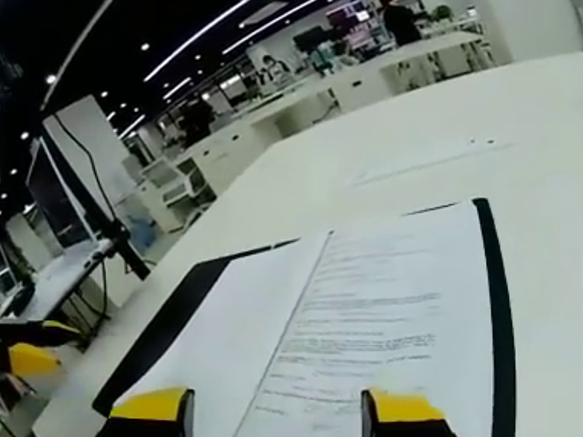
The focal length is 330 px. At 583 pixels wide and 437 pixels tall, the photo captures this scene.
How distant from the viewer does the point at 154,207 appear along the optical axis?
347.6 cm

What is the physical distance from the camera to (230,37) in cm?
545.9

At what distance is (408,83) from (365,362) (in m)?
4.624

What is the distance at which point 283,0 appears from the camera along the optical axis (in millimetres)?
5309

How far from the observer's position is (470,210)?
1.031ft

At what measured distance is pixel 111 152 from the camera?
4.172m

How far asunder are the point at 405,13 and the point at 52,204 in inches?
178.95

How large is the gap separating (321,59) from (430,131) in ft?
17.543

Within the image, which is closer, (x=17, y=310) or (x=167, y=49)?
(x=17, y=310)

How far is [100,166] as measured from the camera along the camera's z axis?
3964 millimetres

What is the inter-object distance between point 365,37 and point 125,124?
169.30 inches

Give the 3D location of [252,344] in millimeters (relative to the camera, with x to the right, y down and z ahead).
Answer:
(-38, 125, 306)

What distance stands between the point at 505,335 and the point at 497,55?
9.921 ft

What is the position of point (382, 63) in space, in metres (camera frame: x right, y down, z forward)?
(0.724, -1.228, 2.284)

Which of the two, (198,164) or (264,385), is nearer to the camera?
(264,385)

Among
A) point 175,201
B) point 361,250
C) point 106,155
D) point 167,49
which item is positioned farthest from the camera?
point 167,49

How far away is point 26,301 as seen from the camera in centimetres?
59.7

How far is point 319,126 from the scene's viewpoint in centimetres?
110.5

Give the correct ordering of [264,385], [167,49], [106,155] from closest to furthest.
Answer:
1. [264,385]
2. [106,155]
3. [167,49]

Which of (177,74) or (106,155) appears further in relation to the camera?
(177,74)

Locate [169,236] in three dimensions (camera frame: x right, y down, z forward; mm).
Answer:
(-1437, 199, 3648)

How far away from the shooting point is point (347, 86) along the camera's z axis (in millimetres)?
2249

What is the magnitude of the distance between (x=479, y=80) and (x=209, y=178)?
261.8 centimetres
